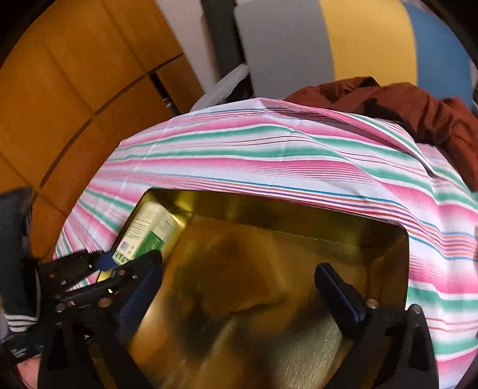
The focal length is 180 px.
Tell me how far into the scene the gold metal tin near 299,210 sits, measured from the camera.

5.3 inches

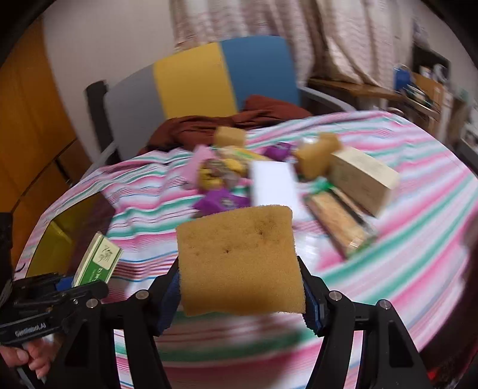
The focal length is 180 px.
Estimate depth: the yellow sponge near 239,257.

3.5 inches

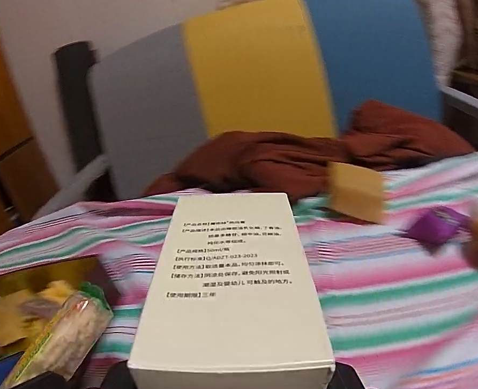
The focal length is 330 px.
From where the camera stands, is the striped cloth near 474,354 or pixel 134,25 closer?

the striped cloth near 474,354

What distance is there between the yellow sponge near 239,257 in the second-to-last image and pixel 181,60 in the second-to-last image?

41.9 inches

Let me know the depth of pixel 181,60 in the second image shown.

27.7 inches

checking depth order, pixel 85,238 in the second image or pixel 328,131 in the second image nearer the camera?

pixel 85,238 in the second image

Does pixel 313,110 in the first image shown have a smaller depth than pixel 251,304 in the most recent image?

no

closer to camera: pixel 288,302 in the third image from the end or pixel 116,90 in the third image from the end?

pixel 288,302 in the third image from the end

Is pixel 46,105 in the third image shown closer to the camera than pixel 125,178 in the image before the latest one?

no

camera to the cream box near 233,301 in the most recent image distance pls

3.4 inches

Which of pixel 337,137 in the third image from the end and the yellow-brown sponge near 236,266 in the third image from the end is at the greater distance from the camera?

pixel 337,137 in the third image from the end

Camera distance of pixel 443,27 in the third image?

35.5 inches

